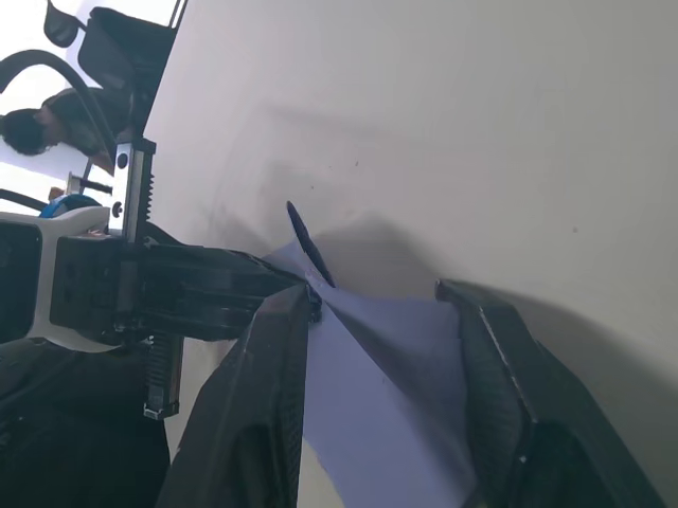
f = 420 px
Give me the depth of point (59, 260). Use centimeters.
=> ~16.2 centimeters
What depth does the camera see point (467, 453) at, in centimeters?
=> ~8.0 centimeters
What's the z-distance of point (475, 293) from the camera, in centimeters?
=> ~8.6 centimeters
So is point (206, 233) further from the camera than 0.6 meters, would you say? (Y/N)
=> N
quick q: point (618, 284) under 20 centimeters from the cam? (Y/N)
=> Y
